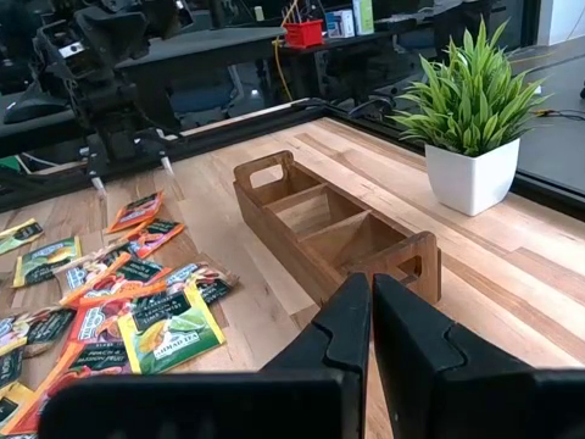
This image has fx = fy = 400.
Query: From the tips of the fingers, how far forward along the approach axis is the wooden rack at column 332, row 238? No need to be exact. Tell me briefly.
Result: 21 cm ahead.
Query: am I lined up on the wooden rack to within 5 cm
Answer yes or no.
Result: No.
Query: Estimate the left/right move needed to align the gripper with the orange-edged packet at column 155, row 232. No need to be exact. Tell me briefly.
Result: From here, 22 cm left.
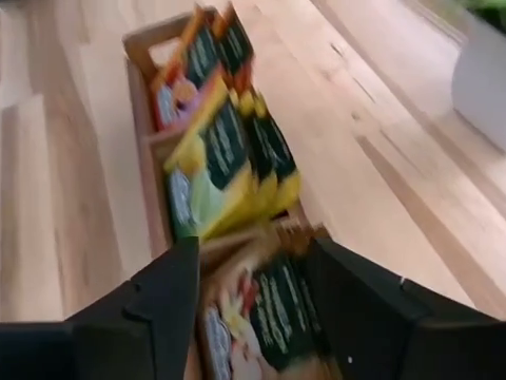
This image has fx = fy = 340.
Query: From the tips of the fingers, how far forward along the approach axis is the brown packet at column 257, row 341? No need to be exact. Tell me briefly.
Result: 2 cm ahead.
Query: am I lined up on the brown packet at column 257, row 341 to within 2 cm
Answer yes or no.
Result: No.
